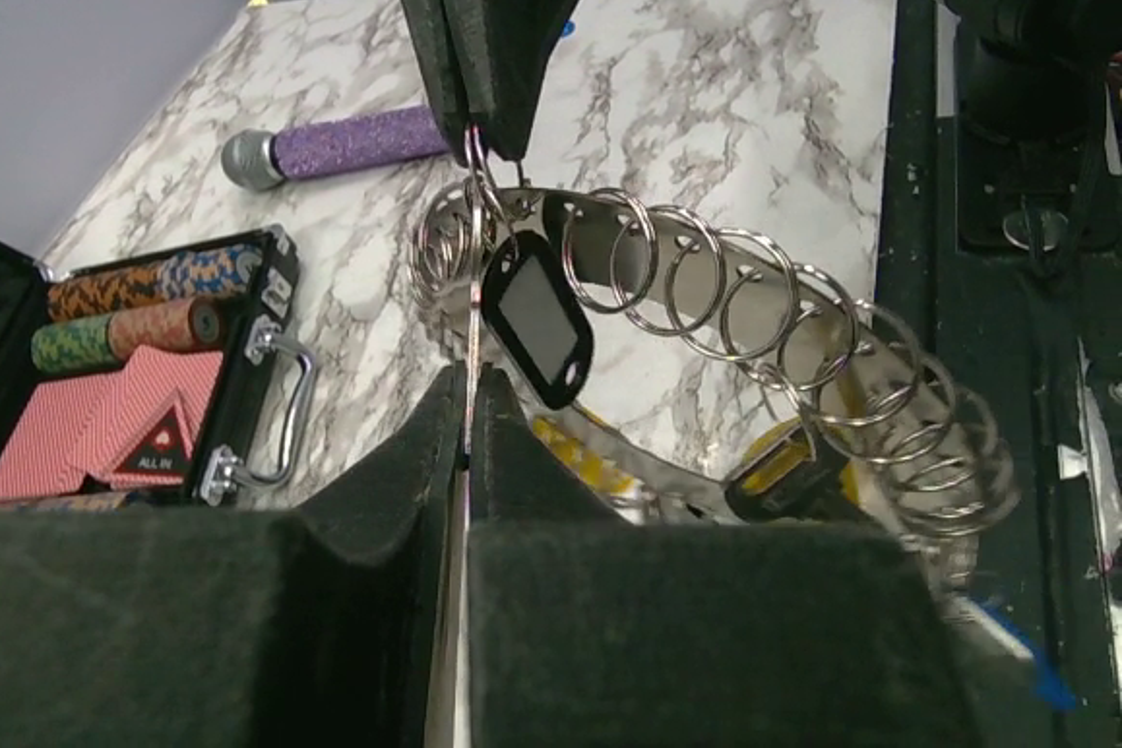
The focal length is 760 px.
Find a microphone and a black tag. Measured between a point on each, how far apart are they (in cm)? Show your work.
Microphone: at (322, 148), depth ≈ 60.5 cm
Black tag: at (529, 307), depth ≈ 15.2 cm
Difference across the image ≈ 19.2 cm
Depth difference = 60.5 - 15.2 = 45.3 cm
Total distance = √(difference across the image² + depth difference²) = √(19.2² + 45.3²) = 49.2 cm
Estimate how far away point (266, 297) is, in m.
0.511
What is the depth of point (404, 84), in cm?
69.0
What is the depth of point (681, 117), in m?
0.544
